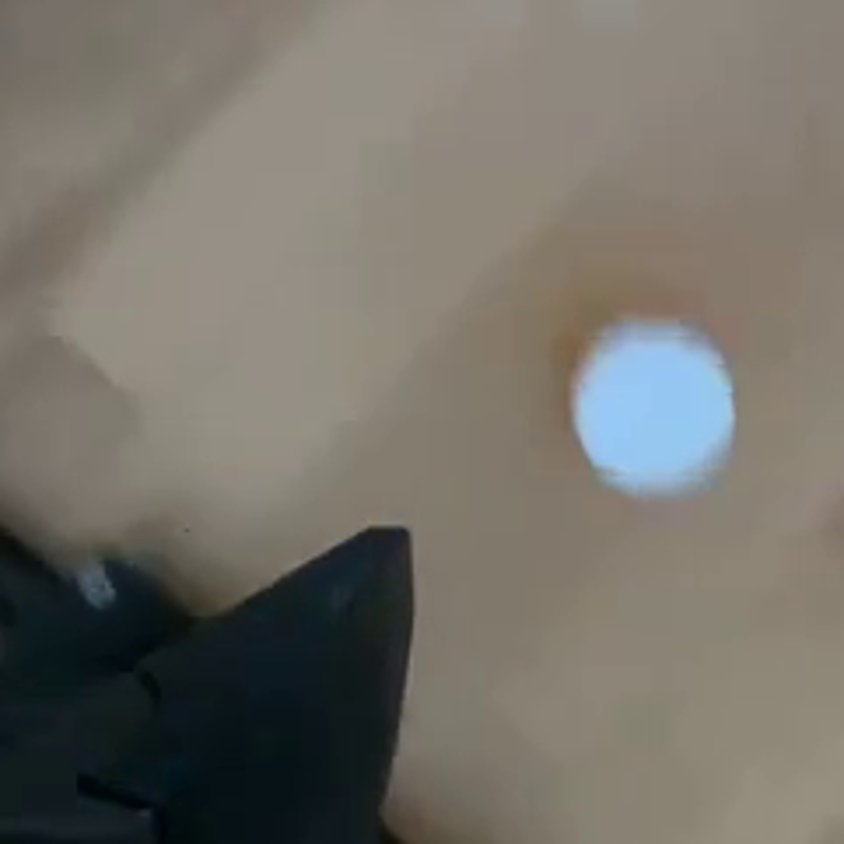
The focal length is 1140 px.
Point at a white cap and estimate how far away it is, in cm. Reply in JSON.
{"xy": [656, 397], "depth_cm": 32.1}
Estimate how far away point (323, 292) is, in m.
0.366
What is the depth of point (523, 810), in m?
0.412
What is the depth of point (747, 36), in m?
0.371
